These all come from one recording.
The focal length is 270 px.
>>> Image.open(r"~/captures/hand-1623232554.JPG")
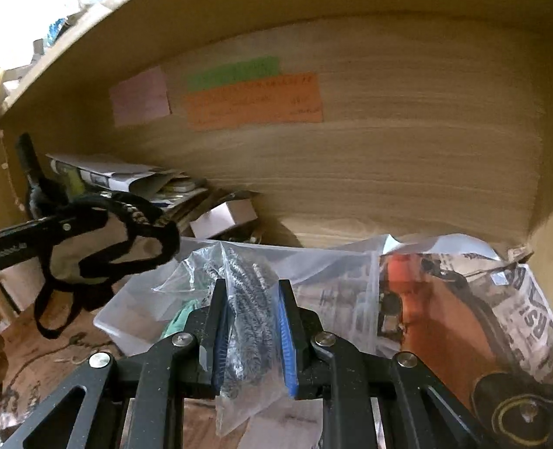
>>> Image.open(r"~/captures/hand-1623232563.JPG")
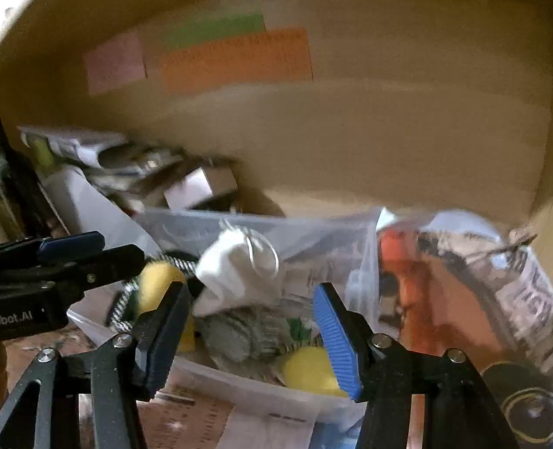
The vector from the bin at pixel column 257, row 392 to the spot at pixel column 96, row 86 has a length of 50 cm.
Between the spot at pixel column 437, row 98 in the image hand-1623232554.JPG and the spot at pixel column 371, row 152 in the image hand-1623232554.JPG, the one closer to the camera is the spot at pixel column 437, row 98 in the image hand-1623232554.JPG.
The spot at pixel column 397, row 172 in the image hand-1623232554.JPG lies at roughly 32 cm from the camera.
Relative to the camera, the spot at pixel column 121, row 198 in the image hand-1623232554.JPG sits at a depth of 17 cm.
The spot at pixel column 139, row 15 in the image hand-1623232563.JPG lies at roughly 25 cm from the camera.
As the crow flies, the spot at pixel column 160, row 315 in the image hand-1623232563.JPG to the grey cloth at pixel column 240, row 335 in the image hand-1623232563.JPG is 10 cm.
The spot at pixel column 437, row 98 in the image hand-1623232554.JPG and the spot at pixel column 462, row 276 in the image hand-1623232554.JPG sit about 25 cm from each other.
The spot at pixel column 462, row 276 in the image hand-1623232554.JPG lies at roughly 32 cm from the camera.
